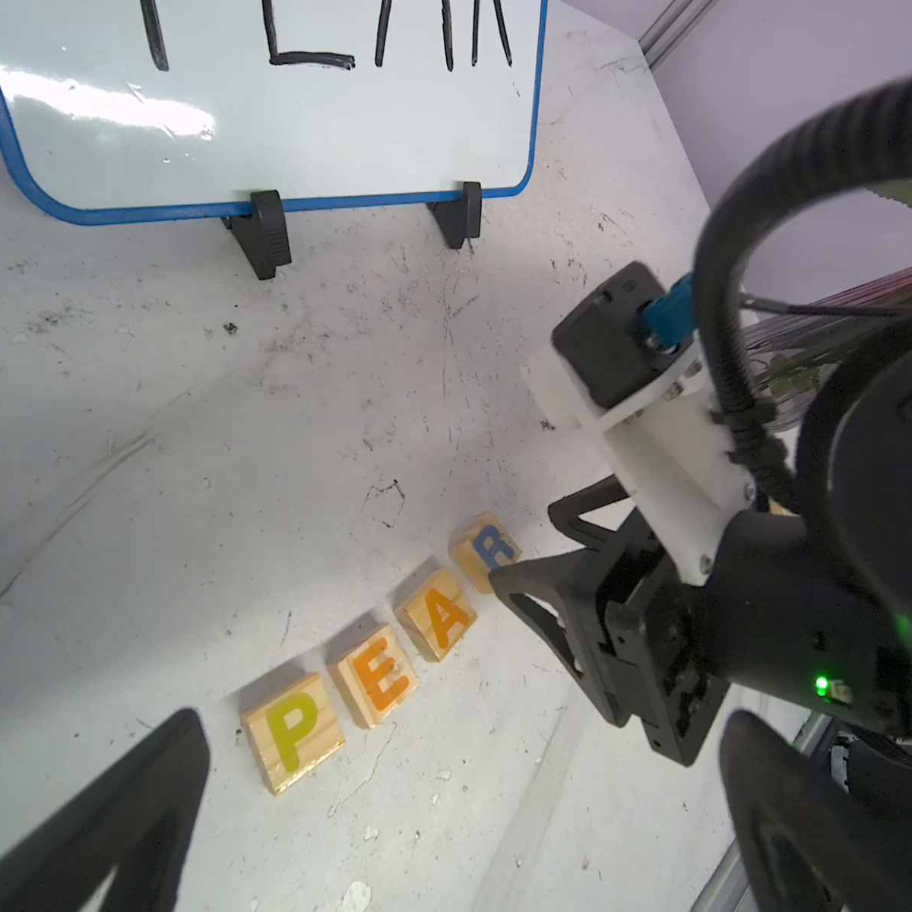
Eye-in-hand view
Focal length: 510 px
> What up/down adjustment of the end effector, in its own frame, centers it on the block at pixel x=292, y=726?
Down by 90 millimetres.
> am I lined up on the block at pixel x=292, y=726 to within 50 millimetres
No.
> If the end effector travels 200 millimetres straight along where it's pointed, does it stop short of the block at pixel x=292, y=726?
No.
